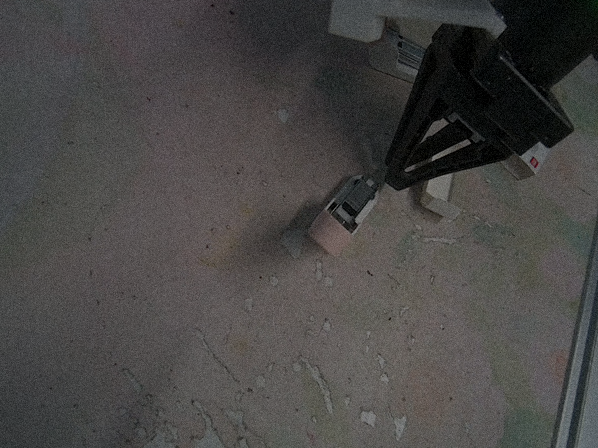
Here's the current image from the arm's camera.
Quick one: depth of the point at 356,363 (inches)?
9.1 inches

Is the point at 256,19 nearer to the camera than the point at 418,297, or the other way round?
the point at 418,297

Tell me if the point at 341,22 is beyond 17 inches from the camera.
no

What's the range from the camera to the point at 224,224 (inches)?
9.6 inches

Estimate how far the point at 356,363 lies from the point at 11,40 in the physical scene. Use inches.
12.5 inches

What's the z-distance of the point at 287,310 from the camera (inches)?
9.1 inches

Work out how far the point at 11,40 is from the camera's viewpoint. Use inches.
9.9 inches

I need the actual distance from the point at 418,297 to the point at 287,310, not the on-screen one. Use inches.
4.1 inches

